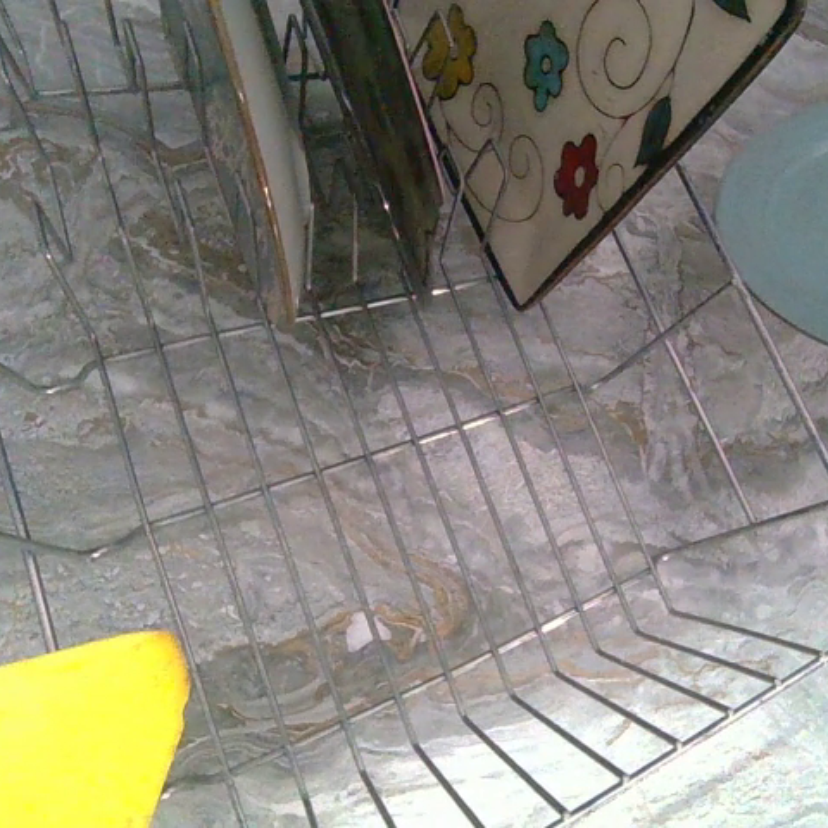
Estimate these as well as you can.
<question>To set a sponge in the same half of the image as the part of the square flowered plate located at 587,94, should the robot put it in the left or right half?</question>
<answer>Right</answer>
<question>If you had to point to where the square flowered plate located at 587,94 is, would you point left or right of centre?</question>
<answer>Right</answer>
